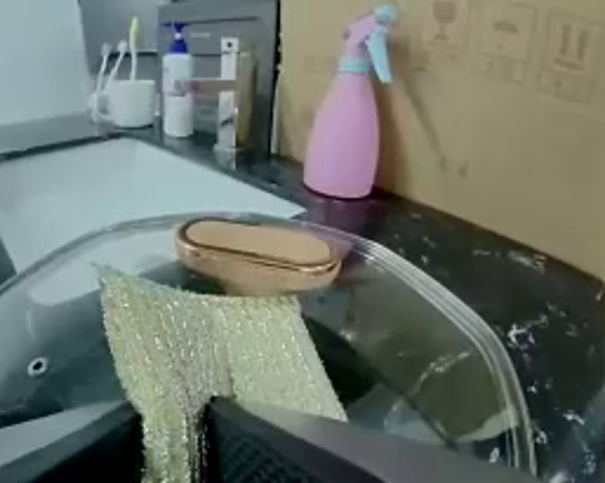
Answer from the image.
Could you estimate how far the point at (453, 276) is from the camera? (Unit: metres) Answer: 0.308 metres
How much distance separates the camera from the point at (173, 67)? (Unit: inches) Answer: 20.8 inches
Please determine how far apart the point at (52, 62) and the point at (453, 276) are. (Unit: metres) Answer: 2.392 metres
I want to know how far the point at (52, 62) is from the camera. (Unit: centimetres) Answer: 166.0 centimetres
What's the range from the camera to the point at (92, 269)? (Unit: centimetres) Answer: 22.4 centimetres
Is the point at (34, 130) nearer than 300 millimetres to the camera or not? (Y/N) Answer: N
